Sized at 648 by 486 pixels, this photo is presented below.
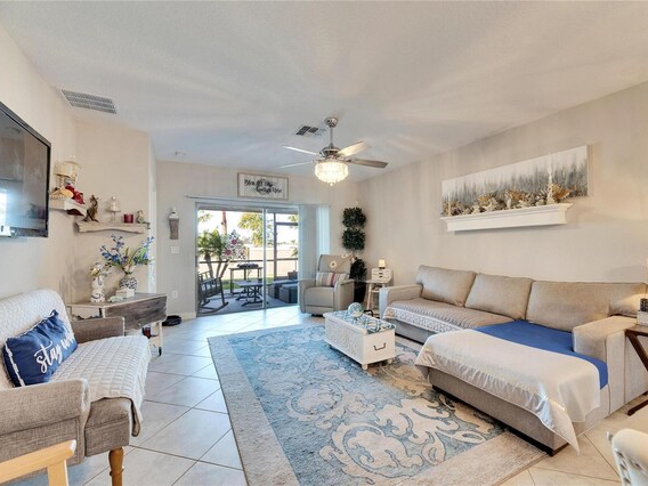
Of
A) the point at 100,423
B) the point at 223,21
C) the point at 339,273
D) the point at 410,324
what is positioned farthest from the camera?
the point at 339,273

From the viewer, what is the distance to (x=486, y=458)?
1.69m

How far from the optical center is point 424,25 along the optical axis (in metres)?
1.84

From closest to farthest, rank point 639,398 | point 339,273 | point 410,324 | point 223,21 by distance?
point 223,21 < point 639,398 < point 410,324 < point 339,273

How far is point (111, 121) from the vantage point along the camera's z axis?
3.43 metres

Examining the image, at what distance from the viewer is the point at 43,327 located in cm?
192

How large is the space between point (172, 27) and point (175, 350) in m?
3.30

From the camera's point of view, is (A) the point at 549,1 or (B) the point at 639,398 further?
(B) the point at 639,398

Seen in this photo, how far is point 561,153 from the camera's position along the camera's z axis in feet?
9.91

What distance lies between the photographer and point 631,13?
1.68 m

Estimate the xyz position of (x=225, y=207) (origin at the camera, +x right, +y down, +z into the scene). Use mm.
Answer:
(-1823, -671, 5661)

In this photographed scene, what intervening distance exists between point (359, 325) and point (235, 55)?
2.59 meters

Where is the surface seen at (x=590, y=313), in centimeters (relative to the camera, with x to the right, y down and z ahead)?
(240, 63, 253)

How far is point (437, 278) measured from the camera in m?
4.14

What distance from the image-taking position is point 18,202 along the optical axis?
6.38 feet

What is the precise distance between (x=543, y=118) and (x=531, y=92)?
2.59 feet

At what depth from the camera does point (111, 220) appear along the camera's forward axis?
3.59m

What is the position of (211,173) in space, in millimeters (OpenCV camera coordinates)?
(-1961, -1217, 5352)

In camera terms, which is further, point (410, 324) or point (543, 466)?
point (410, 324)

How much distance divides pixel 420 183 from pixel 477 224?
1386 mm

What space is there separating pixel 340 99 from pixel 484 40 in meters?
1.26

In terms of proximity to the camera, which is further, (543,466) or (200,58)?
(200,58)

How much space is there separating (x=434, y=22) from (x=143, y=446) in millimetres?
3253
